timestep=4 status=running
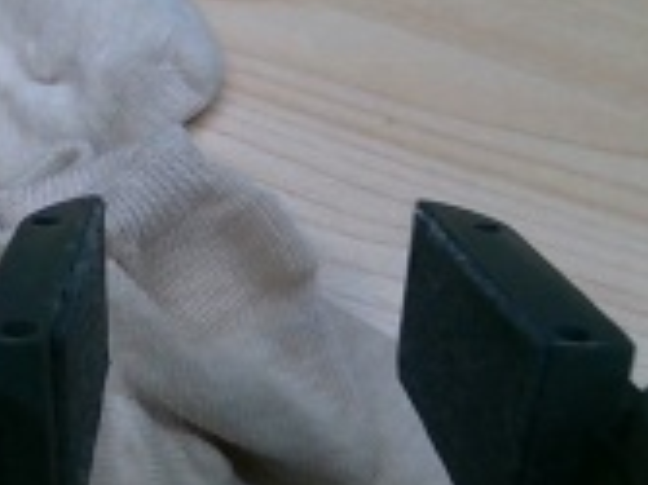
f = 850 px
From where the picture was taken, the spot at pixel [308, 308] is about 14 centimetres away.
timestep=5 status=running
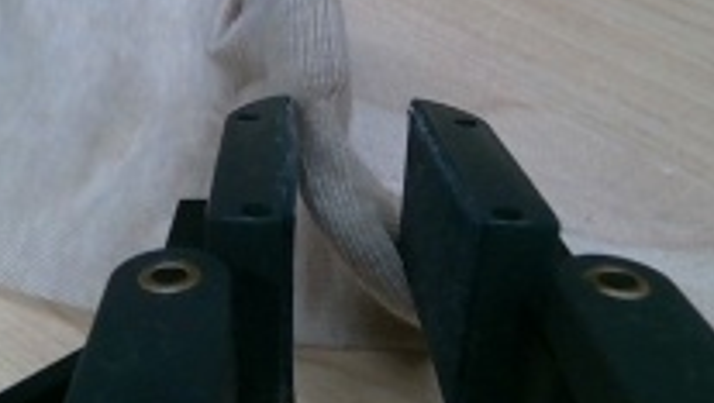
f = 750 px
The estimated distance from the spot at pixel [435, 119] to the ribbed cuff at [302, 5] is 4 centimetres.
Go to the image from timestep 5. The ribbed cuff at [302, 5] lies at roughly 12 centimetres from the camera.
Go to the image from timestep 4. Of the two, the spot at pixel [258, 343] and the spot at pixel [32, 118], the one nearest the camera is the spot at pixel [258, 343].
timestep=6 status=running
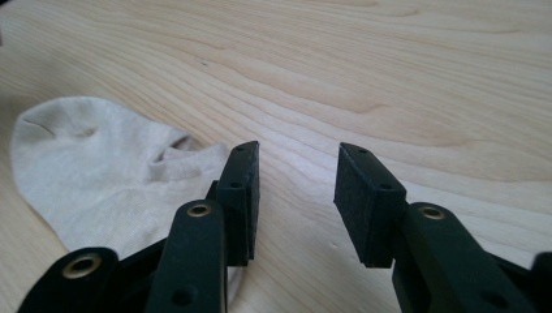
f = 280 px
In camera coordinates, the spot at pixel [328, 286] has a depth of 12 centimetres.
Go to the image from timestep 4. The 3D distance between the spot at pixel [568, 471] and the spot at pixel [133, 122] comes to 11 centimetres.
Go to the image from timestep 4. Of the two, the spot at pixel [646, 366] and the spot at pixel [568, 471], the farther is the spot at pixel [646, 366].
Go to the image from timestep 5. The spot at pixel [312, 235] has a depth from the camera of 13 centimetres.
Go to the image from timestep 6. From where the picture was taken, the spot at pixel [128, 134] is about 17 centimetres away.
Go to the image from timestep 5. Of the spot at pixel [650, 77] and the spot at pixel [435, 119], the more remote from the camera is the spot at pixel [650, 77].
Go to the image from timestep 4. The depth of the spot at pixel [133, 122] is 16 centimetres.
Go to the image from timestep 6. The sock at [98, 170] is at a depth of 16 centimetres.
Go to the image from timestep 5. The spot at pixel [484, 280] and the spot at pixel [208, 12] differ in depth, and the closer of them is the spot at pixel [484, 280].
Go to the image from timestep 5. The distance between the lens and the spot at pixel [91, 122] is 14 centimetres.
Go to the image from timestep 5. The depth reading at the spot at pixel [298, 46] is 12 centimetres.
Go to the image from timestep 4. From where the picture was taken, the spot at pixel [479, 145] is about 18 centimetres away.
